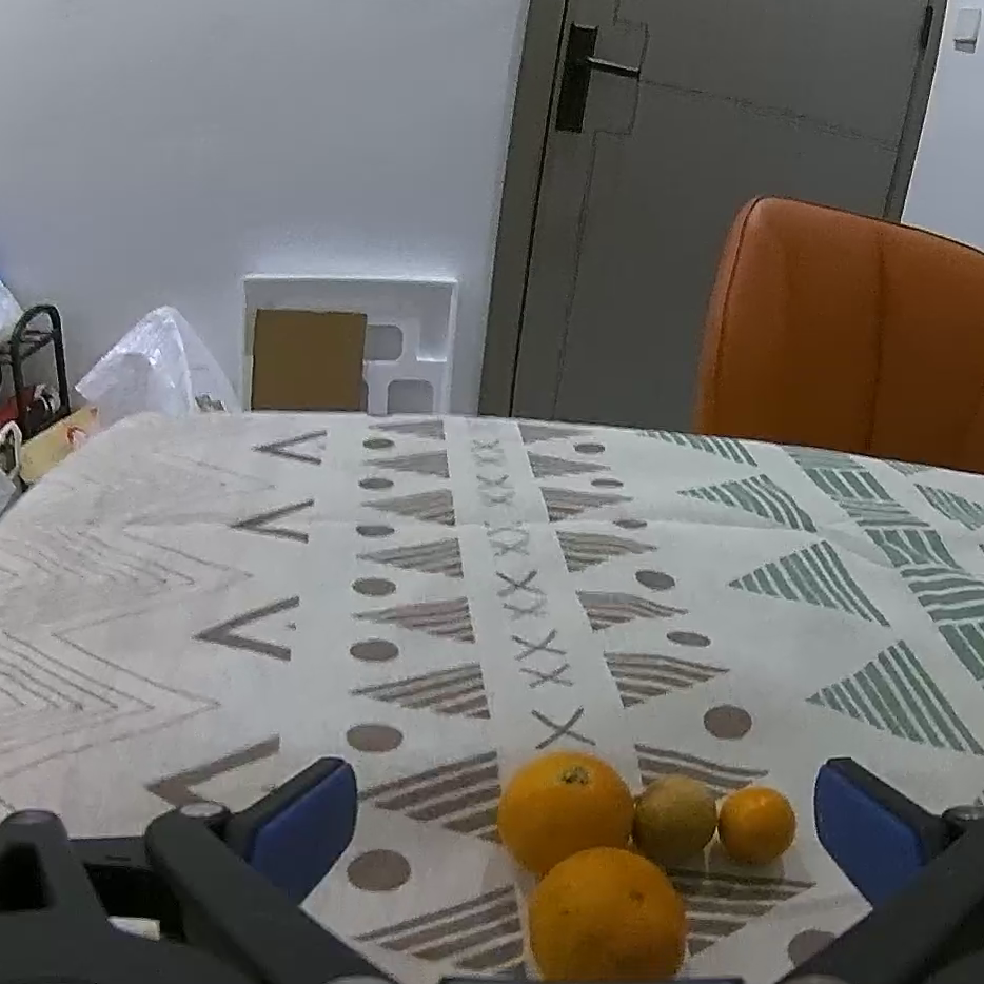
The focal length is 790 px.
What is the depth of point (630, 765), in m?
0.26
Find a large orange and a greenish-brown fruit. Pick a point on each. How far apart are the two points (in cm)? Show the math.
Large orange: pixel (607, 917), depth ≈ 18.2 cm
Greenish-brown fruit: pixel (675, 819), depth ≈ 22.9 cm
Offset across the image ≈ 2.4 cm
Depth offset = 22.9 - 18.2 = 4.7 cm
Total distance = sqrt(offset across the image^2 + depth offset^2) = sqrt(2.4^2 + 4.7^2) = 5.3 cm
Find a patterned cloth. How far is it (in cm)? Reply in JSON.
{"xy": [178, 615], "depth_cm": 29.1}
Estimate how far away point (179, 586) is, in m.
0.31
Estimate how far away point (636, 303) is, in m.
1.65
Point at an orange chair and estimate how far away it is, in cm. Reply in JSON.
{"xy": [884, 341], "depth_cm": 79.0}
